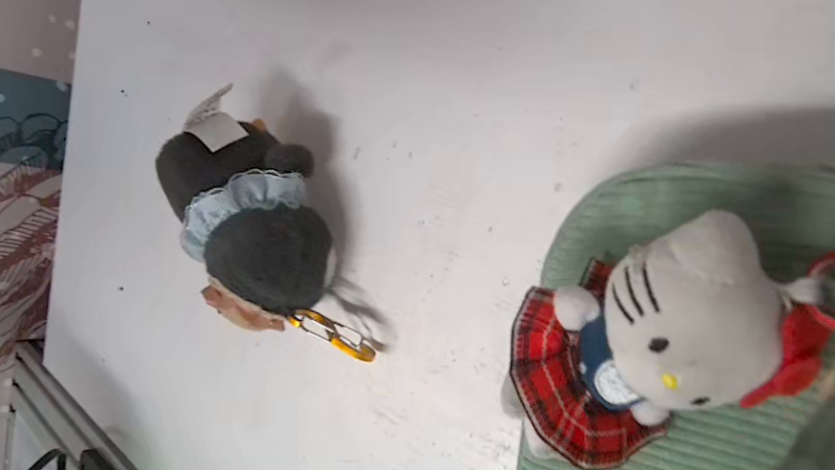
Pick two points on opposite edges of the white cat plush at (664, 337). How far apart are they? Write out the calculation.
Real span ≈ 9.4 cm
Edge pixels: (514, 398), (806, 280)
Span in the image = √((806 − 514)² + (398 − 280)²) = 315 px
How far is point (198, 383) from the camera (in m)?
0.475
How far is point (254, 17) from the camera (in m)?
0.425
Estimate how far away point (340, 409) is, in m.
0.372
